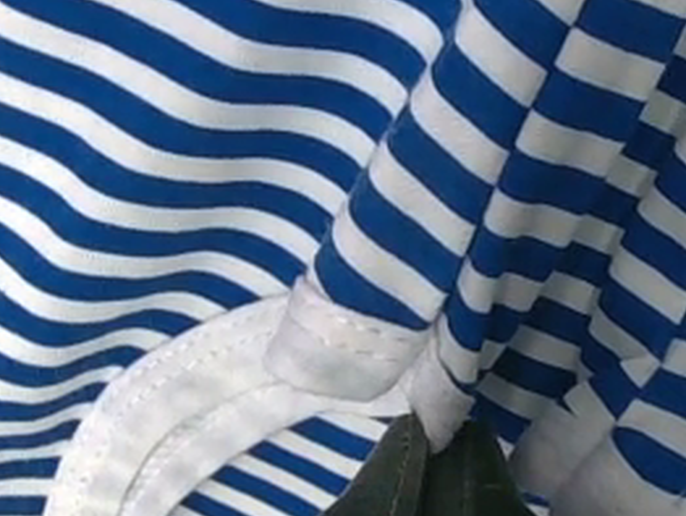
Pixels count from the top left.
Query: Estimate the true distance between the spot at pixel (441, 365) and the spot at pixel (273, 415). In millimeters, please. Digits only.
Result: 36
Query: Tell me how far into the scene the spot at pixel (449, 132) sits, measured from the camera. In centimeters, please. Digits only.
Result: 12.8
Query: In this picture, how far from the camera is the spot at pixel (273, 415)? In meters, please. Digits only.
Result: 0.163
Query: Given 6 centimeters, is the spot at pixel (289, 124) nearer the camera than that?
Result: No
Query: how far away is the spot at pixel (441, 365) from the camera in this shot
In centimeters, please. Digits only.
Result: 13.8
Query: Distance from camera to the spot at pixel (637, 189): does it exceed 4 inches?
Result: Yes
